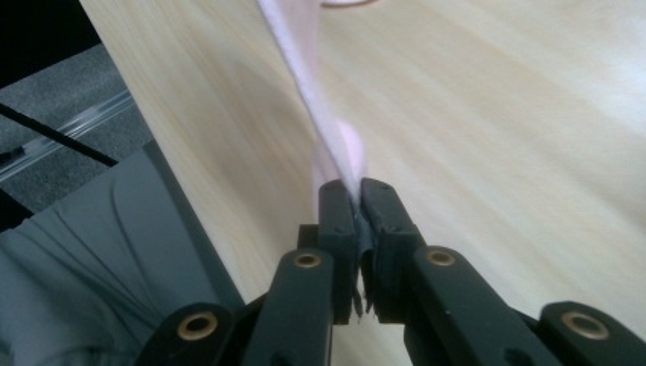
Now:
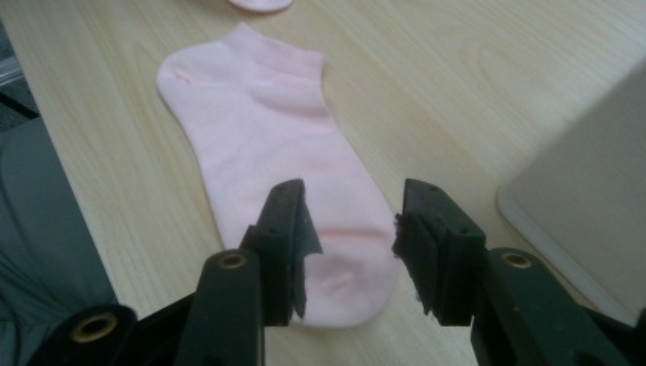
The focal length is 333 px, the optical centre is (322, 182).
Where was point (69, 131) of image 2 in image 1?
[183, 152]
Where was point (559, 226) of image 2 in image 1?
out of view
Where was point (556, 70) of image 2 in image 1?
out of view
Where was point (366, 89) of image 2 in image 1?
[499, 73]
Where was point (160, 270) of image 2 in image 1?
hidden
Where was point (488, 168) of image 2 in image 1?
out of view
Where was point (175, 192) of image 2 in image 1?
[305, 207]
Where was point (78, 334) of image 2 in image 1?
on the gripper
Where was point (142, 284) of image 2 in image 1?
hidden
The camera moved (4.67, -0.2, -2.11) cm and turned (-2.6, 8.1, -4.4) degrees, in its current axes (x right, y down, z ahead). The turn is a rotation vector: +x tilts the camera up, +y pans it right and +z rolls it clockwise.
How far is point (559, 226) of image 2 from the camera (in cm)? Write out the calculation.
Match in image 1: out of view, so can't triangulate
Depth by eye ~ 14.7 cm
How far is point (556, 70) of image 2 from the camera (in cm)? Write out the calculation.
Match in image 1: out of view, so can't triangulate
Depth by eye ~ 21.7 cm
